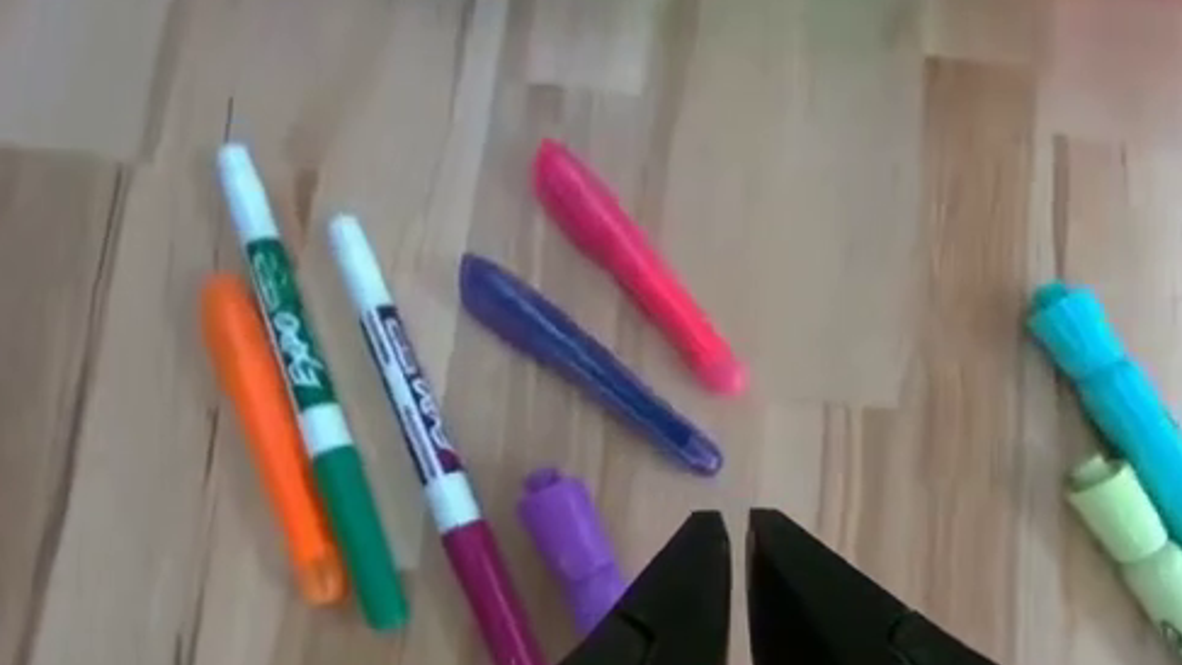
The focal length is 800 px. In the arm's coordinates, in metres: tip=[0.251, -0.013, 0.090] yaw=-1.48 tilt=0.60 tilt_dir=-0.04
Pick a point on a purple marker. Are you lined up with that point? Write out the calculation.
Purple marker: pixel (576, 544)
Where the gripper would land if lowered vertically: (670, 570)
Offset right in the image ≈ -0.025 m
Offset up in the image ≈ 0.006 m
Image right, in the arm's axes = (cos(yaw), sin(yaw)) = (cos(-1.48), sin(-1.48)) = (0.091, -0.996)
Image up, in the arm's axes = (-sin(yaw), cos(yaw)) = (0.996, 0.091)
Move = offset right × image right + offset up × image up = -0.025 × (0.091, -0.996) + 0.006 × (0.996, 0.091) = (0.004, 0.025) m
Target = tip + move = (0.251, -0.013) + (0.004, 0.025) = (0.255, 0.012) m
Distance to move = √(0.004² + 0.025²) = 0.025 m
Lined up (within 0.02 m)? 0.025 ≥ 0.02, so no
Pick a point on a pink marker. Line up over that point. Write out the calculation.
Pink marker: pixel (634, 263)
Where the gripper would land if lowered vertically: (670, 570)
Offset right in the image ≈ -0.011 m
Offset up in the image ≈ 0.081 m
Image right, in the arm's axes = (cos(yaw), sin(yaw)) = (cos(-1.48), sin(-1.48)) = (0.091, -0.996)
Image up, in the arm's axes = (-sin(yaw), cos(yaw)) = (0.996, 0.091)
Move = offset right × image right + offset up × image up = -0.011 × (0.091, -0.996) + 0.081 × (0.996, 0.091) = (0.080, 0.018) m
Target = tip + move = (0.251, -0.013) + (0.080, 0.018) = (0.331, 0.005) m
Distance to move = √(0.080² + 0.018²) = 0.082 m
Lined up to begin with (within 0.02 m)? 0.082 ≥ 0.02, so no
